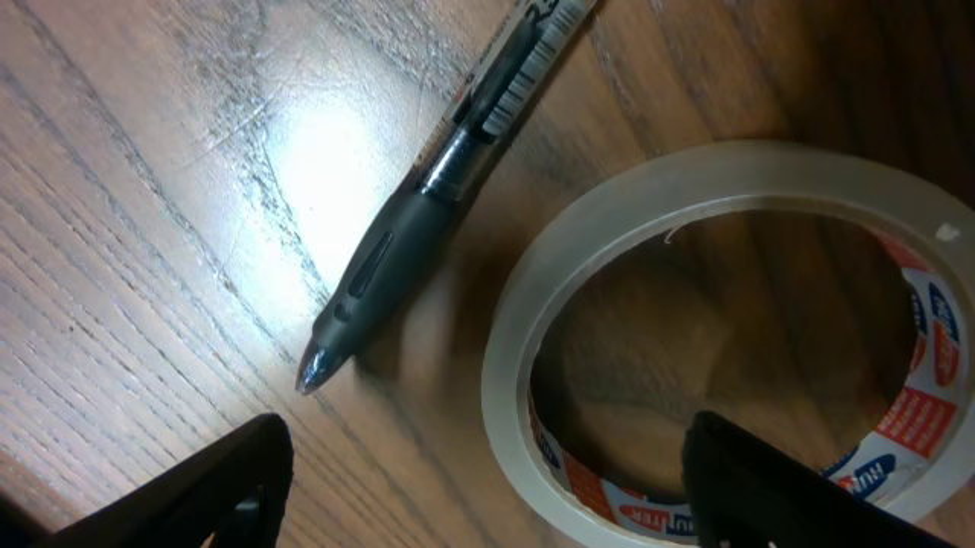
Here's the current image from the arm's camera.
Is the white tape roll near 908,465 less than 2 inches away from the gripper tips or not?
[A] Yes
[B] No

B

